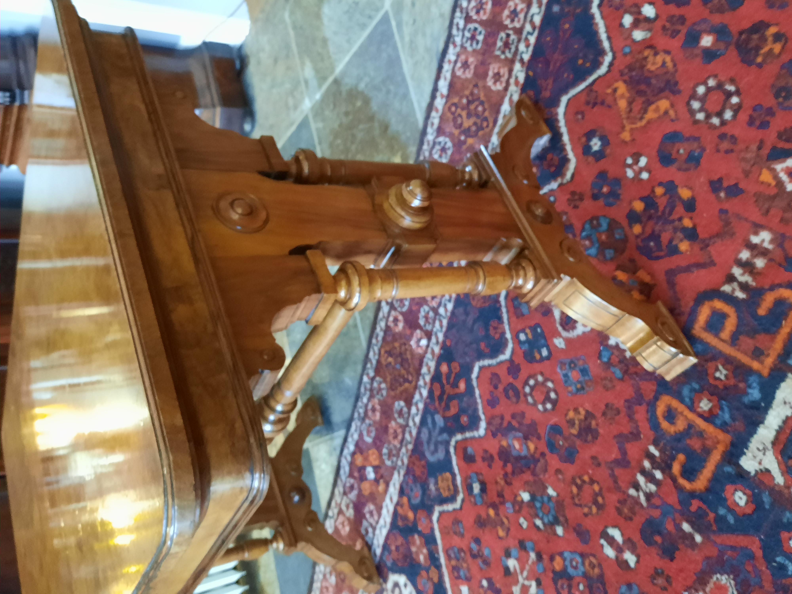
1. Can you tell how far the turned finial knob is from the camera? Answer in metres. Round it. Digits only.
1.2
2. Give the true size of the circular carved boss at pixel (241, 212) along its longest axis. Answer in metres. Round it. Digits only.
0.1
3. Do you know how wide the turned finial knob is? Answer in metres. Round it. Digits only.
0.1
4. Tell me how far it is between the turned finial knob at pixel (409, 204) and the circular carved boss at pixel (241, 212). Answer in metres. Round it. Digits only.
0.3
